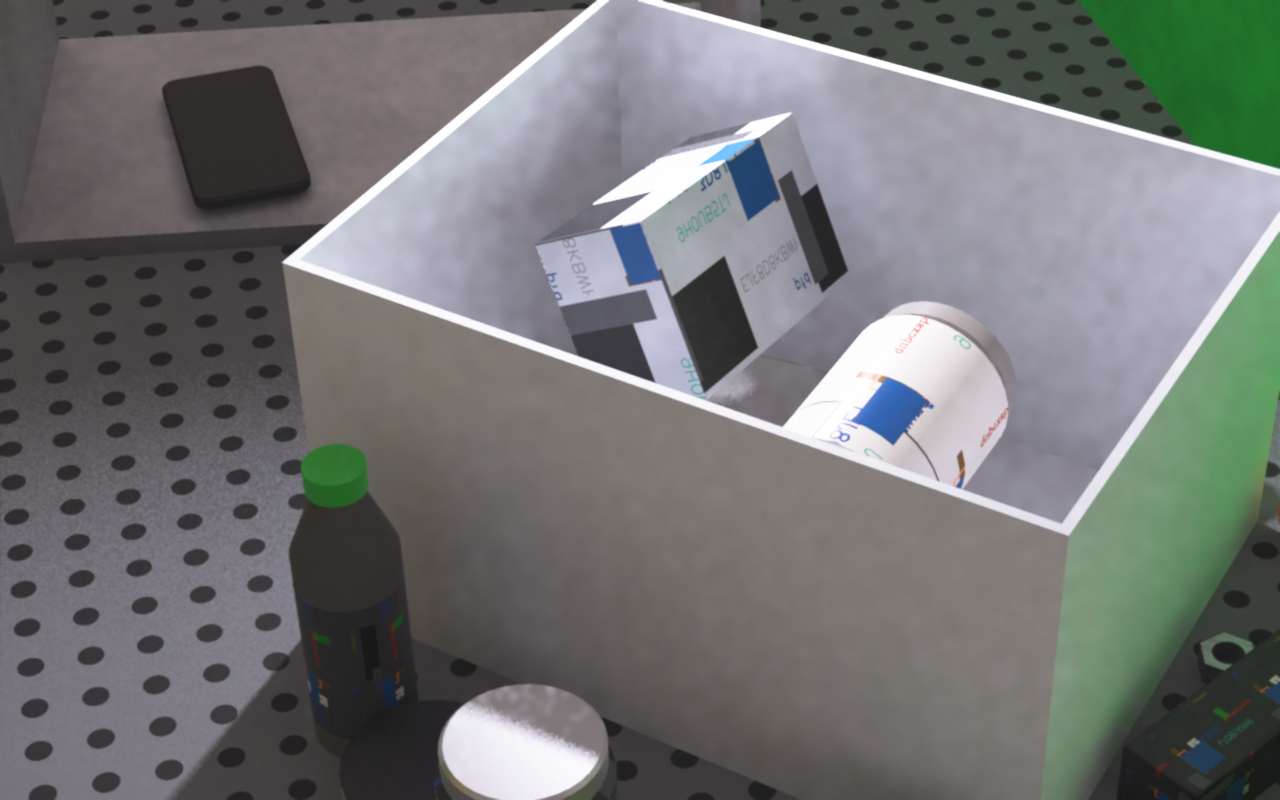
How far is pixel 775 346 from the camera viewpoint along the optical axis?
4.804ft

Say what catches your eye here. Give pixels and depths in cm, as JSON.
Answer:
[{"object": "bottle", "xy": [349, 599], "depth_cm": 116.5}, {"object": "phone", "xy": [235, 137], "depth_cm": 164.3}]

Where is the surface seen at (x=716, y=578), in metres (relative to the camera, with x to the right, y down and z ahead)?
(0.035, 0.082, 1.148)

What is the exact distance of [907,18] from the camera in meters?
1.788

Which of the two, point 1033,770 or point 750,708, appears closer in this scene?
point 1033,770

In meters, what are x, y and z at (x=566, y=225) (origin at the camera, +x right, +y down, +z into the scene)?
(-0.037, -0.087, 1.251)

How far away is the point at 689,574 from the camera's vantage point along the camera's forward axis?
115.6cm

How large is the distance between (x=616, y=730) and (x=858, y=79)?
36.6cm

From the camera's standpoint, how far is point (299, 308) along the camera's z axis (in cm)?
119.8

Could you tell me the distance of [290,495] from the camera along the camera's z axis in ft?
4.567

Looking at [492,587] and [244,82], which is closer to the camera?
[492,587]

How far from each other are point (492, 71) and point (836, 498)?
2.353 ft

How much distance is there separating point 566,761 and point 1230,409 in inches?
15.19

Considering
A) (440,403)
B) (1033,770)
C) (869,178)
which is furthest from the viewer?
(869,178)

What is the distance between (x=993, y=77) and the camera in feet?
5.649

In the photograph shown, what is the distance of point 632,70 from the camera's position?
1.404 m

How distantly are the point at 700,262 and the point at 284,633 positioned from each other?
29.5cm

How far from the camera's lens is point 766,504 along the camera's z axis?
1103 mm
